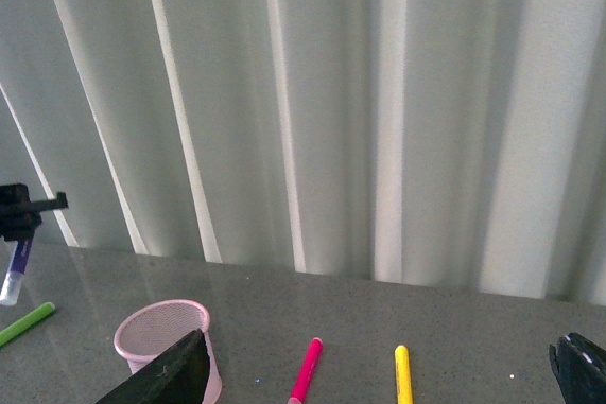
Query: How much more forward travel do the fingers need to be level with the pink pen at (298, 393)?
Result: 24.4 cm.
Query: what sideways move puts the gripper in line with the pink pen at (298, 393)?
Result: Left: 5.3 cm.
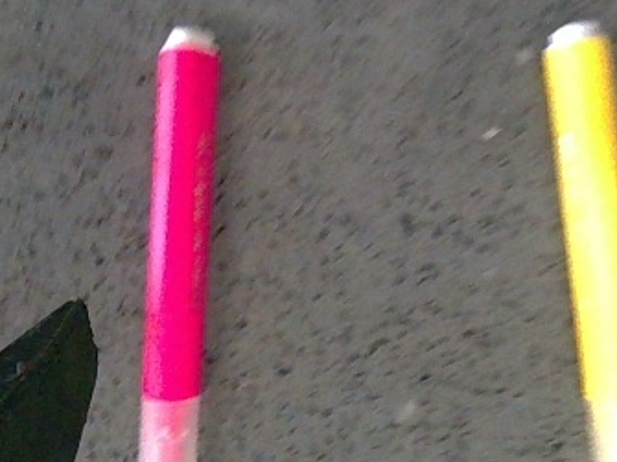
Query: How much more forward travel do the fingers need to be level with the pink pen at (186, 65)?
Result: 10.7 cm.
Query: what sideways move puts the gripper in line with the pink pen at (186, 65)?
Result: Left: 4.4 cm.
